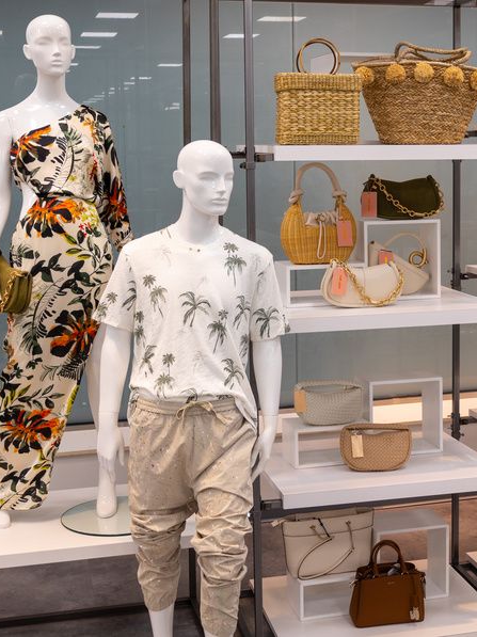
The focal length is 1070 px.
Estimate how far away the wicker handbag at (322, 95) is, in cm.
326.6
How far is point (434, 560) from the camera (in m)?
3.834
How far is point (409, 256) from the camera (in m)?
3.717
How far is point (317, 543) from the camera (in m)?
3.658
